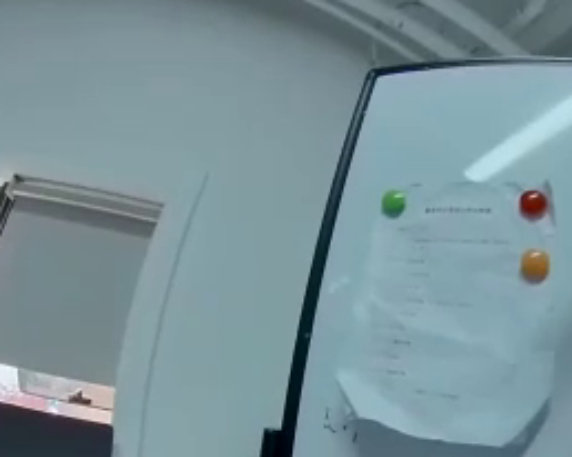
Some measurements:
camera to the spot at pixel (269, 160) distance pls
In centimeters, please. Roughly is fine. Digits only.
139
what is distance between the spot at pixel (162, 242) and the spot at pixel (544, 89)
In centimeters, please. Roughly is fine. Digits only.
111
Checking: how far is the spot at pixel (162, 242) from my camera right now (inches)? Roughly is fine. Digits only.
47
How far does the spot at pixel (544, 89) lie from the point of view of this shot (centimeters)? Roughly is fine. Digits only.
39
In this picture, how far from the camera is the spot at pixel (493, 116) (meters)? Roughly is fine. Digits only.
0.40
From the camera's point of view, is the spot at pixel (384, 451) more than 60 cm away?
nope
